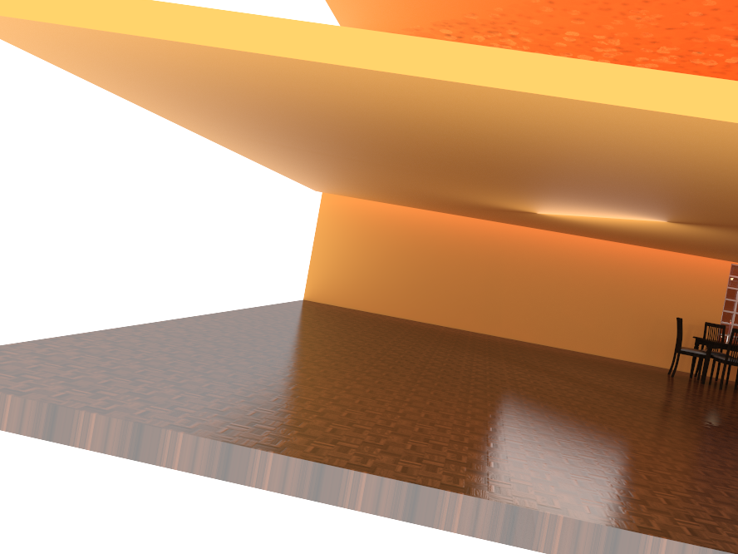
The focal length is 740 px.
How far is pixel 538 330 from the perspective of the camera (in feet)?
37.0

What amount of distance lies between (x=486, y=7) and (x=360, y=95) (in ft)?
20.0

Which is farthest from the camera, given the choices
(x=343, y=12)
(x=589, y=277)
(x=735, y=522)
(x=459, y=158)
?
(x=589, y=277)

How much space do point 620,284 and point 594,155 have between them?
7.37 metres

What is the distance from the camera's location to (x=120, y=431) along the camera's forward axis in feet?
11.0

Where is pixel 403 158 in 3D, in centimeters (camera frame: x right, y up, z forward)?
(27, 94, 581)

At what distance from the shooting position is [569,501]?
3291mm

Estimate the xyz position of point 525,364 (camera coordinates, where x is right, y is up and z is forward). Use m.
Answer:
(1.76, -0.99, 8.26)

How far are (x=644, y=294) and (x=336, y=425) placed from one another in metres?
8.32

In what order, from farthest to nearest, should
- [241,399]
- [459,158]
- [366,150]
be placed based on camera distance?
[366,150] → [459,158] → [241,399]

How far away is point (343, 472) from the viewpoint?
3.20m

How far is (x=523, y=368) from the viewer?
25.7 feet

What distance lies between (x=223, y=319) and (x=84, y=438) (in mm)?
4238

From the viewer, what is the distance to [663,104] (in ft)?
9.79

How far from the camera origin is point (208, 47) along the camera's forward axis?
3.32 metres

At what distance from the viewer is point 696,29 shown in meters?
8.55

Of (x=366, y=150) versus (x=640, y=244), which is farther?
(x=640, y=244)

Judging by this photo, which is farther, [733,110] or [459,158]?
[459,158]

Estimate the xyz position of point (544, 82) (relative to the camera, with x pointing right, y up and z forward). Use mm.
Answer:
(736, 812, 3055)

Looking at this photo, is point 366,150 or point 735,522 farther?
point 366,150

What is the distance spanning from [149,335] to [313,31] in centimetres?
332

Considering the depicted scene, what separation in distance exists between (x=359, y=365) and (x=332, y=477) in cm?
291

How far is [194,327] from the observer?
6.65 metres
